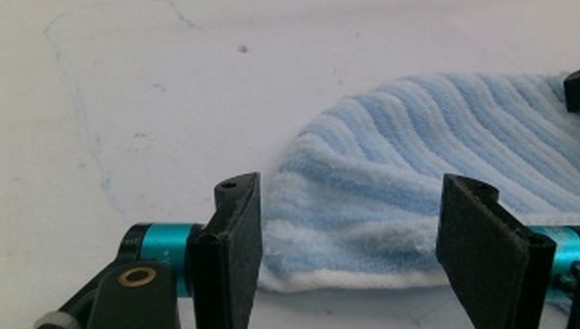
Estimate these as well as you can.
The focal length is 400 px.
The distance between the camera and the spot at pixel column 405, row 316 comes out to 5 inches.
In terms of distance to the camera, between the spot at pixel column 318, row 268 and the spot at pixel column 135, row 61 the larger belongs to the spot at pixel column 135, row 61.
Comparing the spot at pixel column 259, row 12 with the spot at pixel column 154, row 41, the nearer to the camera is the spot at pixel column 154, row 41.
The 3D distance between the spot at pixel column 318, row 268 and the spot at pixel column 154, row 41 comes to 6 inches.
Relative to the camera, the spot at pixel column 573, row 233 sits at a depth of 3 inches.
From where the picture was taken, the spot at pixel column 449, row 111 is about 8 inches away.
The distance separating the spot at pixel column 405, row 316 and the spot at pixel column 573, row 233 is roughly 3 inches.
